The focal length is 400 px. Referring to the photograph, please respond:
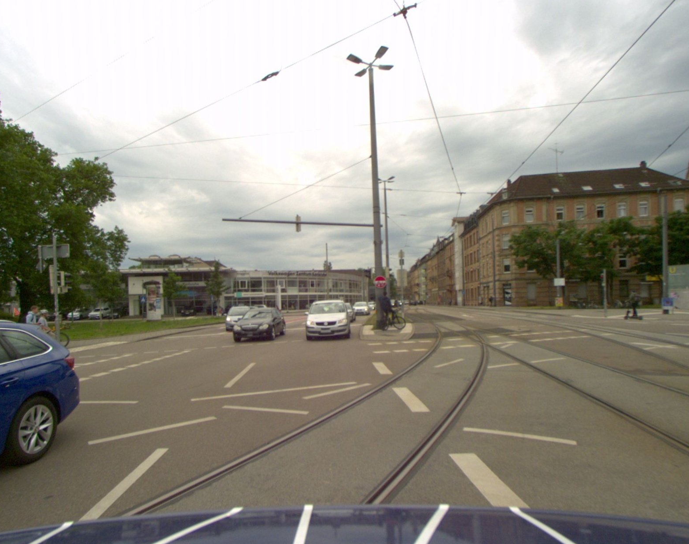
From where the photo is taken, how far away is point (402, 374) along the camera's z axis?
9155 mm

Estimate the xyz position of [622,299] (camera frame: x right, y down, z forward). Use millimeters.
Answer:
(37459, 4109, 58558)

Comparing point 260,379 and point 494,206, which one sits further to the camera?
point 494,206

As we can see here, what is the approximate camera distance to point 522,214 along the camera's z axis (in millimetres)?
60045

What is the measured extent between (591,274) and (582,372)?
49.9m

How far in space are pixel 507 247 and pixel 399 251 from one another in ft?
130

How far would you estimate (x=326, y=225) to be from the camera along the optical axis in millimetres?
20920

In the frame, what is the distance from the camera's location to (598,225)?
59.5 m

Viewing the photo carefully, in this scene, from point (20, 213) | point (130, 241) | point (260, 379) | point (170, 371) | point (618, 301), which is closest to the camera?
point (260, 379)

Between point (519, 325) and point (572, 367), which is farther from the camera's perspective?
point (519, 325)

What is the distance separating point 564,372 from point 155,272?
62664 mm

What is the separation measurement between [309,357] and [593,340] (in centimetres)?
1146

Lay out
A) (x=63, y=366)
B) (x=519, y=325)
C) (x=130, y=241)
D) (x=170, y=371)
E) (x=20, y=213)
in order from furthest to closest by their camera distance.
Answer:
(x=130, y=241)
(x=20, y=213)
(x=519, y=325)
(x=170, y=371)
(x=63, y=366)

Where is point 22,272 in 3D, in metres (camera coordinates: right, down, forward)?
(-31.55, -0.03, 36.39)

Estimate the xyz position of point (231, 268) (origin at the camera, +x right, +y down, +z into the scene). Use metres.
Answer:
(-18.15, -0.41, 61.96)

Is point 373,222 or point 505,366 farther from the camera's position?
point 373,222

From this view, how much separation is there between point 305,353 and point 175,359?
13.8 feet

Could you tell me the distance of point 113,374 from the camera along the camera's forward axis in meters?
9.46

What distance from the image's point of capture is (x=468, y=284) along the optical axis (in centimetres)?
8118

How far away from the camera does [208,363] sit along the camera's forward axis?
35.6ft

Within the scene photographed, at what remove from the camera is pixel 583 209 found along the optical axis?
60.8m

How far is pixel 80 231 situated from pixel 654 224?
69.5m

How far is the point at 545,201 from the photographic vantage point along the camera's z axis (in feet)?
196
